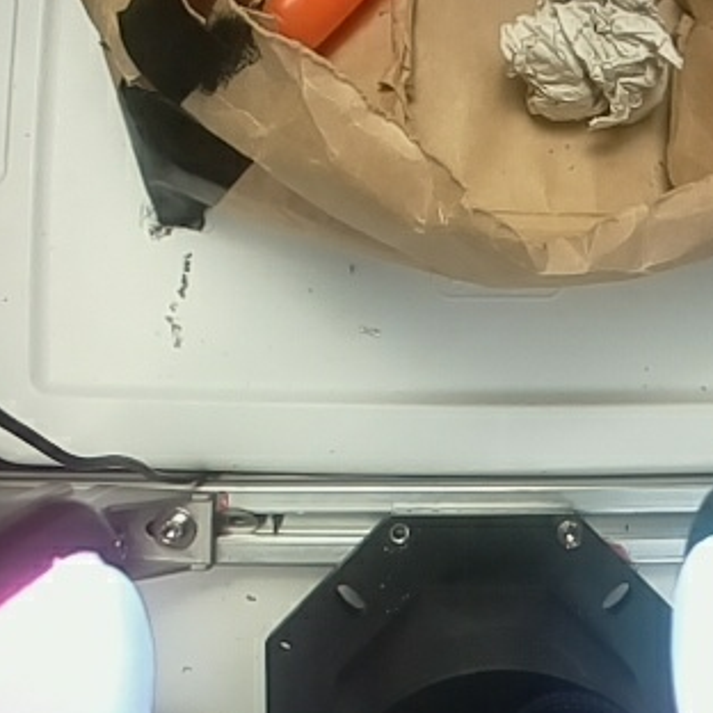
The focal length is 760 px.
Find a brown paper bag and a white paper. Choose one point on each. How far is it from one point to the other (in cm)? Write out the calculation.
Brown paper bag: at (373, 161), depth ~ 16.2 cm
White paper: at (595, 51), depth ~ 25.5 cm
Difference in the image plane ~ 9.1 cm
Depth difference = 25.5 - 16.2 = 9.3 cm
Straight-line distance = sqrt(difference in the image plane**2 + depth difference**2) = sqrt(9.1**2 + 9.3**2) = 13.0 cm
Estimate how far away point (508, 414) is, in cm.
28.0
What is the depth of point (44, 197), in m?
0.29
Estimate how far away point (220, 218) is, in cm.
28.8
